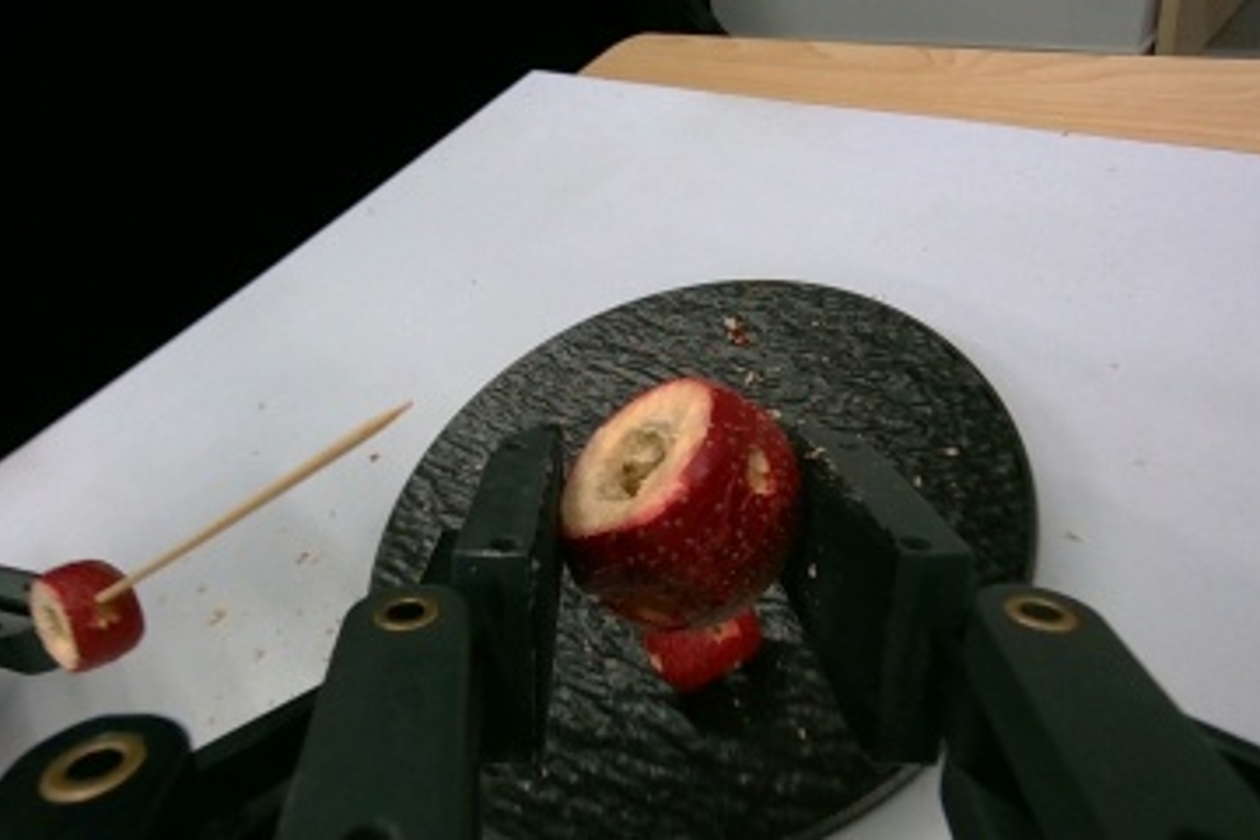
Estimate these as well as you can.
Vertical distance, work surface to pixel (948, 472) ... 1.8 cm
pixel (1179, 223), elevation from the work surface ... 0.0 cm
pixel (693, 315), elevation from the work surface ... 1.9 cm
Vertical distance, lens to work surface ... 20.7 cm
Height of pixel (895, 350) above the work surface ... 2.0 cm
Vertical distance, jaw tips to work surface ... 12.4 cm
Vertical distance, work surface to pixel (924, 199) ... 0.0 cm
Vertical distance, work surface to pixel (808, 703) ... 1.5 cm
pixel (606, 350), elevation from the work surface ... 1.9 cm
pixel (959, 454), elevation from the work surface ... 1.9 cm
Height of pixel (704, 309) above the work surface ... 2.0 cm
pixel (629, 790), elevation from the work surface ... 1.8 cm
